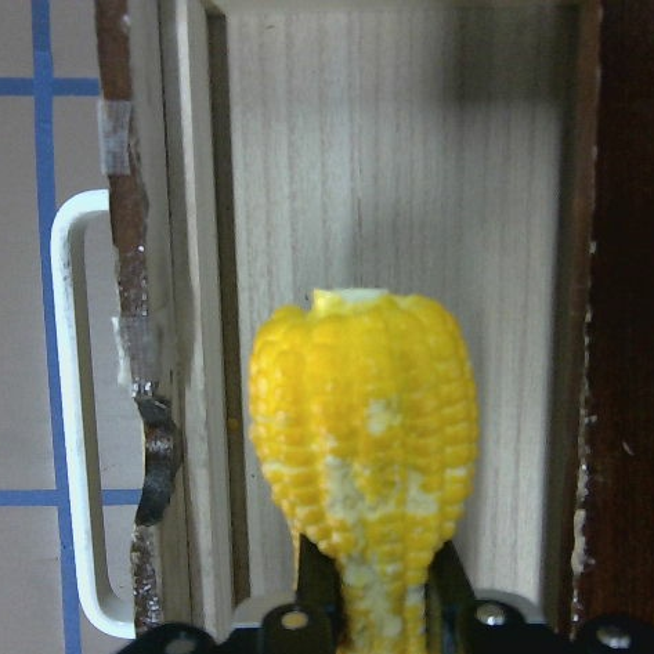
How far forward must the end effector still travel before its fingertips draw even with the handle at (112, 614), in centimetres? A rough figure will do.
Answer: 8
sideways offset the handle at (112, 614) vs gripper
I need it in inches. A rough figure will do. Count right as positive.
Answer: -4
